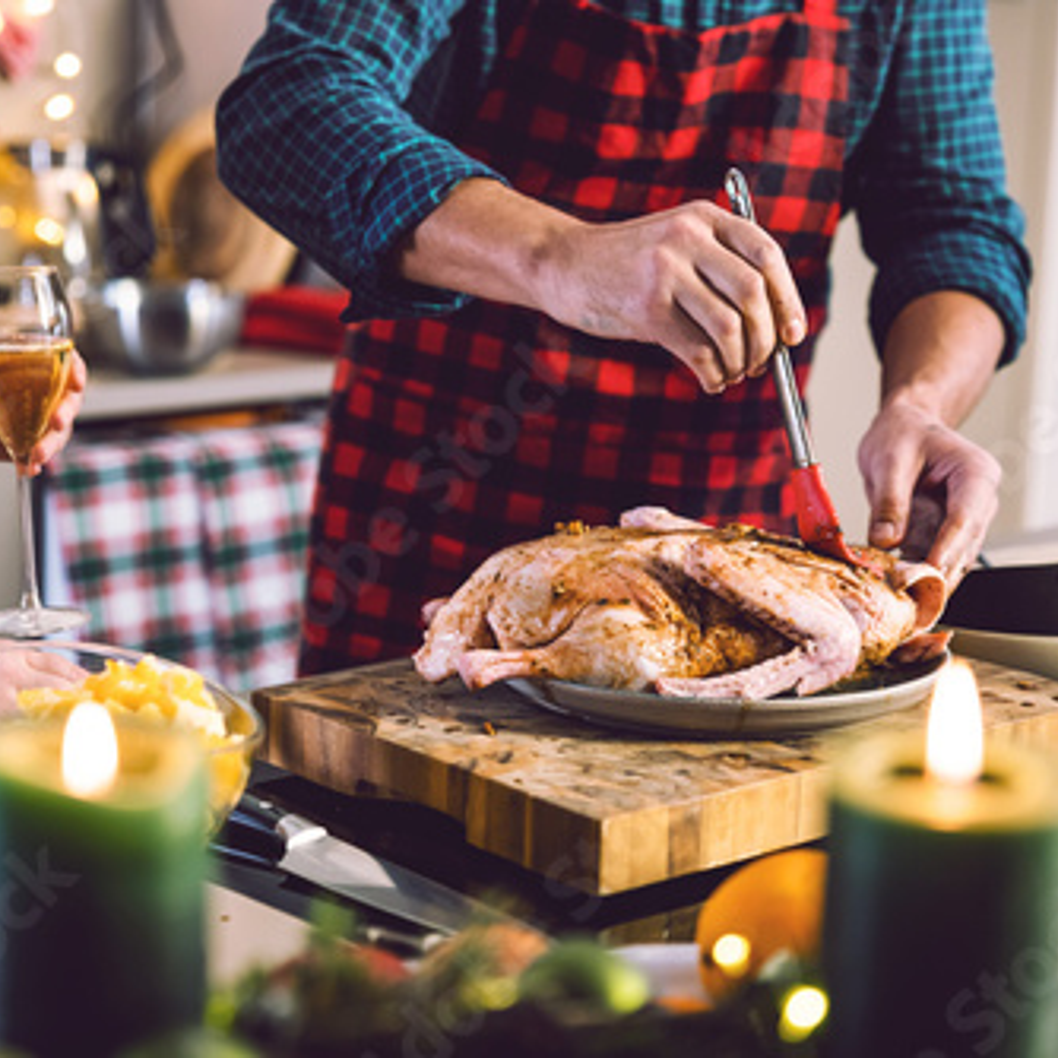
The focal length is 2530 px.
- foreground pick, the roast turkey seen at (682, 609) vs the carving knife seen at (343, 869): the carving knife
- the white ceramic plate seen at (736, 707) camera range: 148 centimetres
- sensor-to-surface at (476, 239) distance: 171 centimetres
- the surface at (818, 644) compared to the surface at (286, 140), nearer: the surface at (818, 644)
